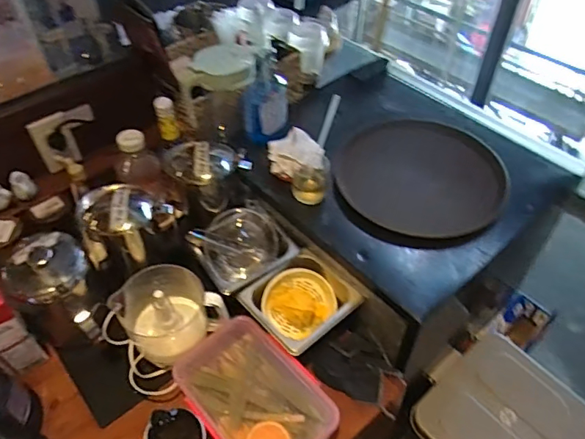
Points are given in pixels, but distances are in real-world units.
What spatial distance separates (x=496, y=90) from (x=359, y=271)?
164.8cm

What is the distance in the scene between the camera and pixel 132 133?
37.33 inches

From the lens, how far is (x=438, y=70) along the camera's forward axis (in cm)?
227.0

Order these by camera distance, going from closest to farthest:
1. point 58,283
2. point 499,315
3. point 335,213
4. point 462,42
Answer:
1. point 58,283
2. point 335,213
3. point 499,315
4. point 462,42

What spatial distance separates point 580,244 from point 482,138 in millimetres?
951

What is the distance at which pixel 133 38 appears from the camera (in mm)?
999

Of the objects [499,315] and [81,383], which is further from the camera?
[499,315]

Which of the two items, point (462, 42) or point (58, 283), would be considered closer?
point (58, 283)

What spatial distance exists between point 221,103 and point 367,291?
1.583 feet

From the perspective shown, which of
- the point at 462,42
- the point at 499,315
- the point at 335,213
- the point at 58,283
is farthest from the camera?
the point at 462,42

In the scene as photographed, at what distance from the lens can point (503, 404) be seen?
1064 millimetres

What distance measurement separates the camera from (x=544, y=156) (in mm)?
1074

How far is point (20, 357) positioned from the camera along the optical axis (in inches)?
33.27

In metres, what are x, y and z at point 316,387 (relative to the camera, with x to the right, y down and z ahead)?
(0.038, 0.266, 0.772)

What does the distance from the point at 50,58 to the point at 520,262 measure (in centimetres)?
117.9

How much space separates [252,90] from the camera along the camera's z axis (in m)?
1.00

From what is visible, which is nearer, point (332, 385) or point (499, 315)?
point (332, 385)

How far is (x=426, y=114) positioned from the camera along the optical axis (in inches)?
45.15

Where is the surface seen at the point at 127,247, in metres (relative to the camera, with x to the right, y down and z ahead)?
(-0.314, 0.054, 0.930)

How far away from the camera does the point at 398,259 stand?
88.2 cm

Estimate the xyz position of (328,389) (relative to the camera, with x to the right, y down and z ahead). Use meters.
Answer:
(0.061, 0.290, 0.833)

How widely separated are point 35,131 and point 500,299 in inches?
46.49

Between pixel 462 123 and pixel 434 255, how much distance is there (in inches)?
15.32
